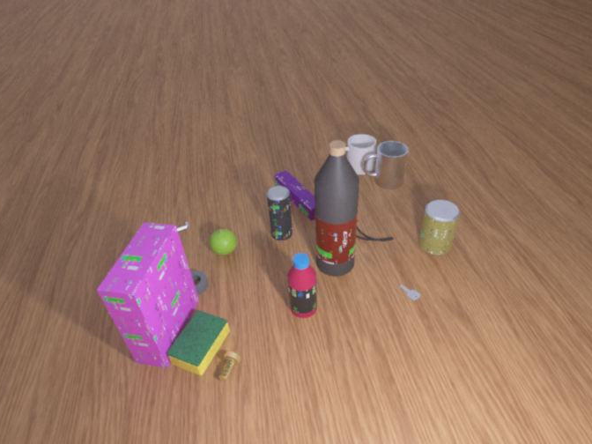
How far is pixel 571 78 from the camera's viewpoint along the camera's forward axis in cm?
166.8

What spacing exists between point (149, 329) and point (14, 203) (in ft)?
2.577

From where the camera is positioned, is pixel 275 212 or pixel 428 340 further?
pixel 275 212

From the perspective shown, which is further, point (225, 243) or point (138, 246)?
point (225, 243)

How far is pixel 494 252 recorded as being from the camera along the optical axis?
3.217 feet

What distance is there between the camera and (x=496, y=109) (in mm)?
1505

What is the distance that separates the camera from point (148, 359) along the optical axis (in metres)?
0.789

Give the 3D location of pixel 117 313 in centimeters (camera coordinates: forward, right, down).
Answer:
(70.1, -29.4, 15.0)

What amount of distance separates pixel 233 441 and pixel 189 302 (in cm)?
28.7

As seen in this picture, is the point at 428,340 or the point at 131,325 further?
the point at 428,340

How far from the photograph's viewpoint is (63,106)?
1.697 m

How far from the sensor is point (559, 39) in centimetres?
200.5

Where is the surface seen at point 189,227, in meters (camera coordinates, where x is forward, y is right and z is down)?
(1.098, -0.274, 0.015)

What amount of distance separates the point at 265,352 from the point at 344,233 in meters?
0.281

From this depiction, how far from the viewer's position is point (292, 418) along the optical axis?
2.344ft

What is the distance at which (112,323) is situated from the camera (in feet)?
2.887

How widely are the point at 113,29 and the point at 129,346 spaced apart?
2.284 meters
